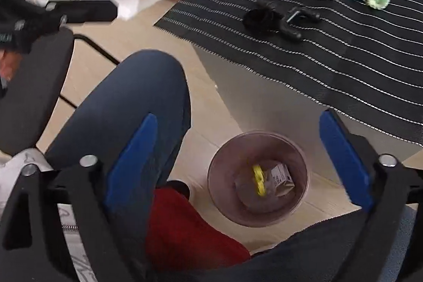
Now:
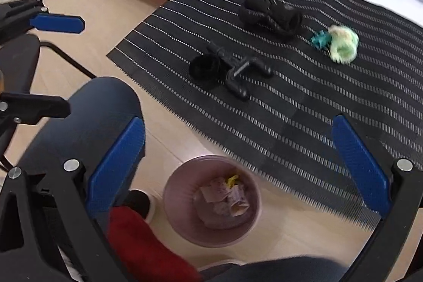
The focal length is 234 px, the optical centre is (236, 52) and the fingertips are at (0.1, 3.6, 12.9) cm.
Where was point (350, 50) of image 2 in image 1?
out of view
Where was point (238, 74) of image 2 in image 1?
[290, 22]
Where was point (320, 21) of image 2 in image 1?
out of view
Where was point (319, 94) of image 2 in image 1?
[364, 35]
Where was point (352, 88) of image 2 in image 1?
[391, 29]
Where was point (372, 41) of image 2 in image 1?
out of view
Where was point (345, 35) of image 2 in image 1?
out of view
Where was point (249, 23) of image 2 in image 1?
out of view
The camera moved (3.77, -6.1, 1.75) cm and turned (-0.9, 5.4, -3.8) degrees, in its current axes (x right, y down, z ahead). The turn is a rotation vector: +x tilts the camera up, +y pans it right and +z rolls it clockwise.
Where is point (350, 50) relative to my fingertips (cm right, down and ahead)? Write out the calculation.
Match in image 1: out of view, so can't triangulate
Depth ~ 24.6 cm
Right of the camera ~ 13.1 cm
Down from the camera ~ -0.3 cm
From the fingertips = (right, down, depth) - fingertips = (13.1, -0.3, 24.6) - (0.1, 3.6, 12.9) = (13.0, -3.9, 11.7) cm
Is that point where the fingertips would close? no
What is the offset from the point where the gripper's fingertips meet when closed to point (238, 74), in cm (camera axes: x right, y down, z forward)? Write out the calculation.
Match in image 1: (290, 22)
Lens distortion: small
Corrected for the turn = (290, 22) rotated by (0.9, -5.4, 3.8) degrees = (269, 22)
Disparity in y = 22 - 74 = -52 px
Pixels from centre = 22 - 52 = -30 px
Depth = (focal length * move down - pixels from centre * move ahead) / disparity = (234 * (-6.1) - (-30) * 1.75) / (-52) = (-1427.4 - (-52.5)) / (-52) = -1374.9 / (-52) = 26.4 cm
Right of the camera = (x - centre x) * depth / focal length = (238 - 236) * 26.4 / 234 = 0.2 cm
Down from the camera = (y - centre y) * depth / focal length = (74 - 52) * 26.4 / 234 = 2.5 cm
From the fingertips = (right, down, depth) - fingertips = (0.2, 2.5, 26.4) - (0.1, 3.6, 12.9) = (0.1, -1.1, 13.5) cm
Is that point where the fingertips would close? no
